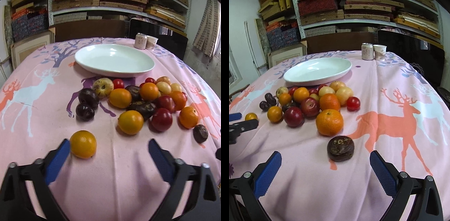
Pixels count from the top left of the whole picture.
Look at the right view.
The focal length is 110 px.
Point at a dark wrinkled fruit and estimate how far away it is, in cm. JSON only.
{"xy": [340, 148], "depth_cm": 14.7}
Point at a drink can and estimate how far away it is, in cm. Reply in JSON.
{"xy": [367, 51], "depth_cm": 43.9}
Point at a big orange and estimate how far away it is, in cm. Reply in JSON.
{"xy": [329, 121], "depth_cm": 17.0}
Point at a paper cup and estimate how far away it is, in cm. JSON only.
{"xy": [380, 52], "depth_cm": 42.2}
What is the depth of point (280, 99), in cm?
26.2
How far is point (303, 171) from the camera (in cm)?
14.6
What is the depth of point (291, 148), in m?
0.180
